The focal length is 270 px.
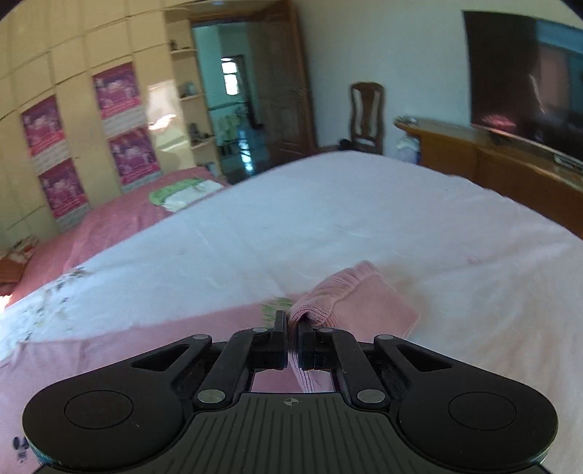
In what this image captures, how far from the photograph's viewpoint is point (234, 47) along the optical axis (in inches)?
128.07

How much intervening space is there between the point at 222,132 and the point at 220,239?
3.636m

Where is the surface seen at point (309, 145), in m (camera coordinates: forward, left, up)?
(2.808, -0.190, 1.157)

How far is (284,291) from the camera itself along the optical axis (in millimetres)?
271

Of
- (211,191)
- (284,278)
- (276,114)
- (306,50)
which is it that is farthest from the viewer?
(276,114)

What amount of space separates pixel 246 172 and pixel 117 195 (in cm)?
156.1

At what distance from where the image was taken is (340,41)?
1829 millimetres

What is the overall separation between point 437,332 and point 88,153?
102.98 inches

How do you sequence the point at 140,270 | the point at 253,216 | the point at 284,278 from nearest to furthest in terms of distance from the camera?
the point at 284,278, the point at 140,270, the point at 253,216

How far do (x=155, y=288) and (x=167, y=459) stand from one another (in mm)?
312

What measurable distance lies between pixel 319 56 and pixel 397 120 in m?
1.278

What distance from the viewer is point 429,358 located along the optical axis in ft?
0.234

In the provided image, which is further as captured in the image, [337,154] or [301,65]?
[301,65]

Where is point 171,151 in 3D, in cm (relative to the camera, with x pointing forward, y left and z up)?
(222.4, 111.0, 92.5)

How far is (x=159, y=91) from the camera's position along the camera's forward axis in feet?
6.242

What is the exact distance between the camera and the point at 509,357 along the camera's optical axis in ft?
0.518

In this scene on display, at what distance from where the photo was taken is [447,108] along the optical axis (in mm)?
1423

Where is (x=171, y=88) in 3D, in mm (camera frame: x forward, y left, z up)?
(1954, 1088, 1467)

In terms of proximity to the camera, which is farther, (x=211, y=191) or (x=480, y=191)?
(x=211, y=191)

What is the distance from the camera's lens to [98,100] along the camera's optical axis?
1.605 meters

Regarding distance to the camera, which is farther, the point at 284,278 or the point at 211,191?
the point at 211,191

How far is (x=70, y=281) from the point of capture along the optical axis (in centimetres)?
36.1

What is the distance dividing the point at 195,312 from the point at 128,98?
243.4 cm
